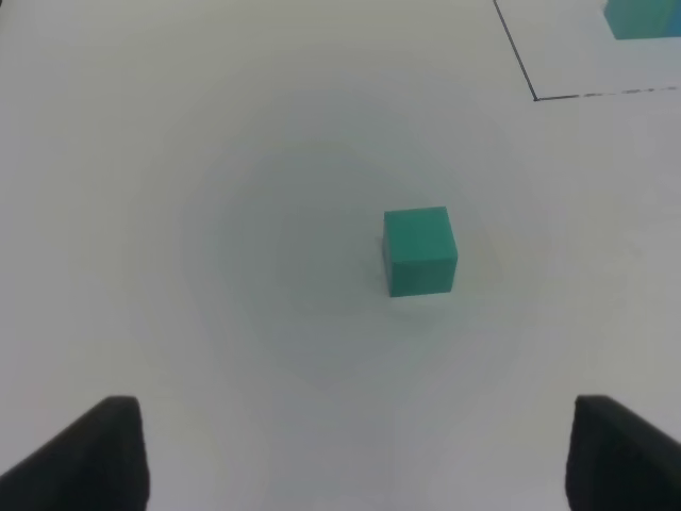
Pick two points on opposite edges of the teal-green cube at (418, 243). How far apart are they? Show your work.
Physical span ≈ 5.5 cm
Edges: (416, 209), (423, 293)
Span in pixels = √((423 − 416)² + (293 − 209)²) = 84 px
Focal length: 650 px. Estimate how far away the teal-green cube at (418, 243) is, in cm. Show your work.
Distance = focal length × physical span ÷ span in pixels = 650 × 5.5 ÷ 84 = 42.6 cm
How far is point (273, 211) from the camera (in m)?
0.468
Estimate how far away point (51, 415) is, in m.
0.382
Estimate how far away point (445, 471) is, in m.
0.358
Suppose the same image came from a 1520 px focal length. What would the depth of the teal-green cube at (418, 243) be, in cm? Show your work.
Distance = focal length × physical span ÷ span in pixels = 1520 × 5.5 ÷ 84 = 99.5 cm
